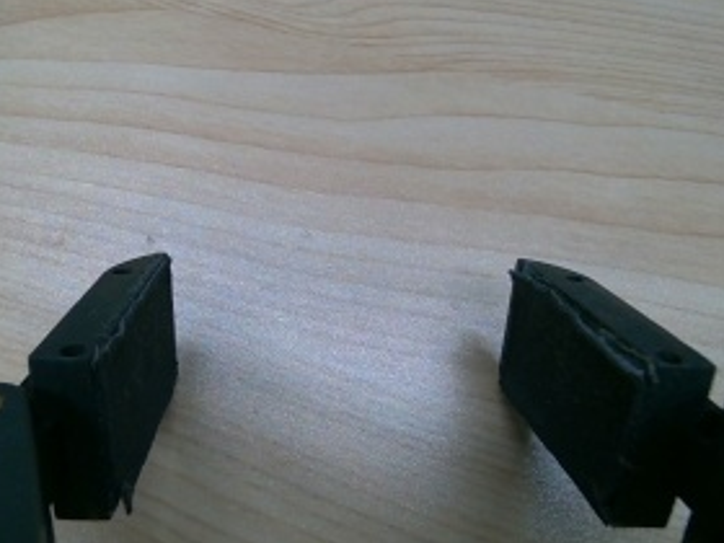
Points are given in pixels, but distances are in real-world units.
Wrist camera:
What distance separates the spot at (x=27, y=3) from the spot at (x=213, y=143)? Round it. Estimated: 8cm.
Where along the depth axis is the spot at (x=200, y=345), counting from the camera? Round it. Approximately 10cm.
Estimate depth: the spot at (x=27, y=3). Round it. Approximately 15cm.
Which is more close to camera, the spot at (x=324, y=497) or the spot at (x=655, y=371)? That would be the spot at (x=655, y=371).
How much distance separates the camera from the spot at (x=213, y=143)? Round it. Roughly 13cm from the viewpoint.
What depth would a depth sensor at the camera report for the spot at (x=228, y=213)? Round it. Estimated at 12cm.
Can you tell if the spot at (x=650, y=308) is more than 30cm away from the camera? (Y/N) N
